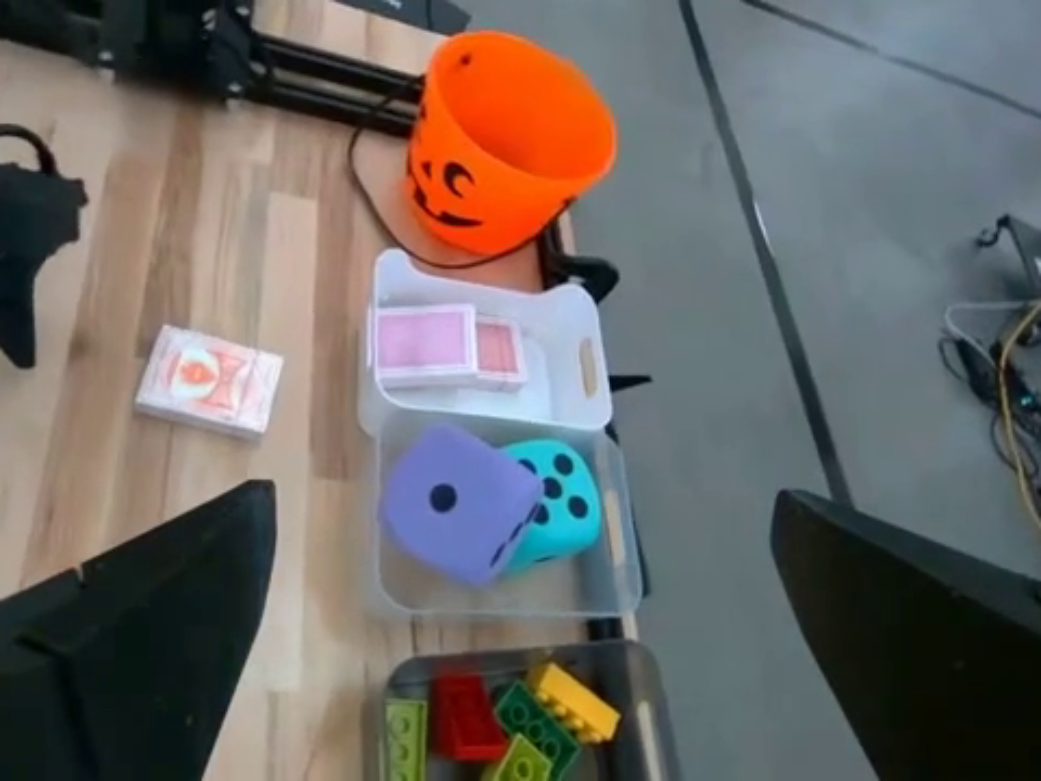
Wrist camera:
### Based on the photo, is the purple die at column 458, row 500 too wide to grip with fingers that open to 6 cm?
yes

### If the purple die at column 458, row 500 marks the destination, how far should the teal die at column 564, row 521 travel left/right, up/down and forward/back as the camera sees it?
7.5 cm left, 2.7 cm up, 7.7 cm back

